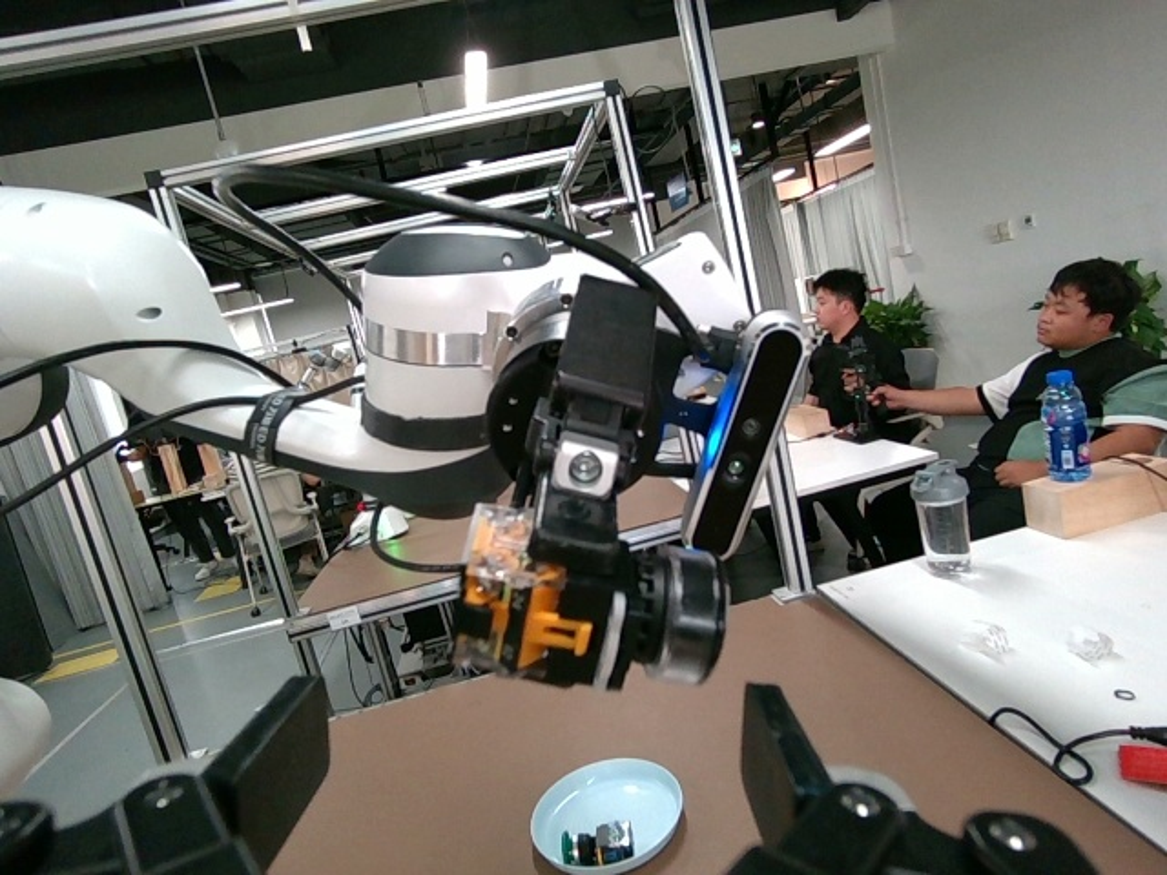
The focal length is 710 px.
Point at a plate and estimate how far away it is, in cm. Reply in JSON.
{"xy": [639, 792], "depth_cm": 87.8}
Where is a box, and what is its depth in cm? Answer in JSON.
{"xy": [1120, 493], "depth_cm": 133.3}
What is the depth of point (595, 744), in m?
1.005
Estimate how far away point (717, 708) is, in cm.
103.0
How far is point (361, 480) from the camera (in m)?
0.429
